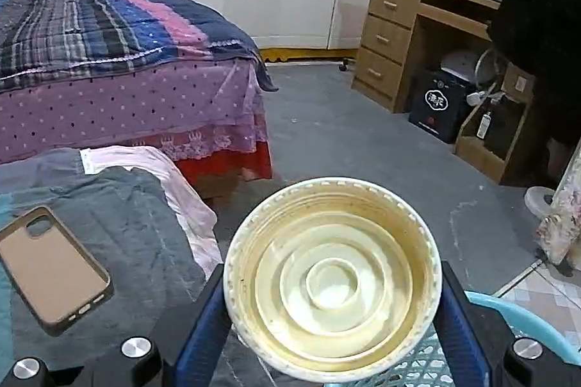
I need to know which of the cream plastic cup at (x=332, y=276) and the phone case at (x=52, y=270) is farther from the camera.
phone case
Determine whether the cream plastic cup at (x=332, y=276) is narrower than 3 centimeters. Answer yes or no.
no
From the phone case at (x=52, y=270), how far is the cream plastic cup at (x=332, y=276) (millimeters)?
302
